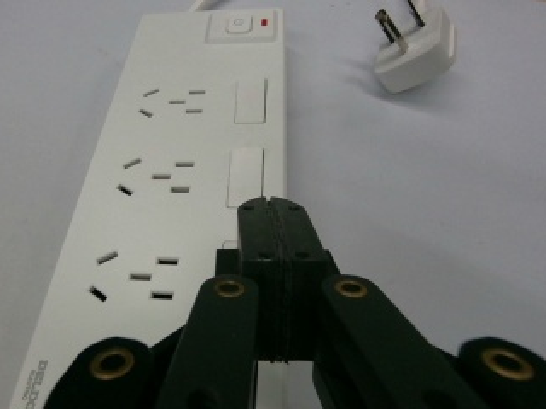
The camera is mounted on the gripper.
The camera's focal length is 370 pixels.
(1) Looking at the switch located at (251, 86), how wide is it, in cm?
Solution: Approximately 1.3 cm
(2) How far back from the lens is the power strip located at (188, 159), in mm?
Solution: Approximately 158 mm
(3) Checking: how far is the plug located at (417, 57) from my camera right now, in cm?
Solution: Approximately 17.5 cm
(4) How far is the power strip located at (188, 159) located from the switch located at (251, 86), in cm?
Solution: Approximately 5.1 cm
